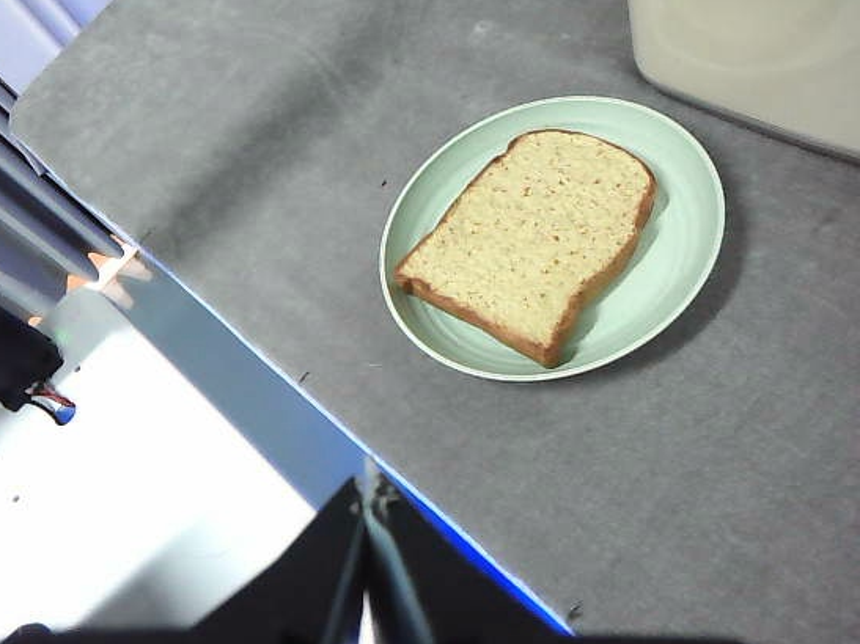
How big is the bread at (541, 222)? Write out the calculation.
Actual size ≈ 14.1 cm
Endpoints: (471, 324), (600, 138)
Apparent size = √((600 − 471)² + (324 − 138)²) = 226 px
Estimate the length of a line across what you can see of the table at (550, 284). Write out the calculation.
Actual size ≈ 29.0 cm
Endpoints: (391, 465), (703, 112)
Apparent size = √((703 − 391)² + (465 − 112)²) = 471 px
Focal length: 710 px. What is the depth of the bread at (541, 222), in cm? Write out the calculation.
Distance = focal length × actual size ÷ apparent size = 710 × 14.1 ÷ 226 = 44.3 cm
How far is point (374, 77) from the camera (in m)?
0.570
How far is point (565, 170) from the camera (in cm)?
43.3
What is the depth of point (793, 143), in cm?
40.5
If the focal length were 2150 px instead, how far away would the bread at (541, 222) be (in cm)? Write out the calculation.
Distance = focal length × actual size ÷ apparent size = 2150 × 14.1 ÷ 226 = 134.1 cm
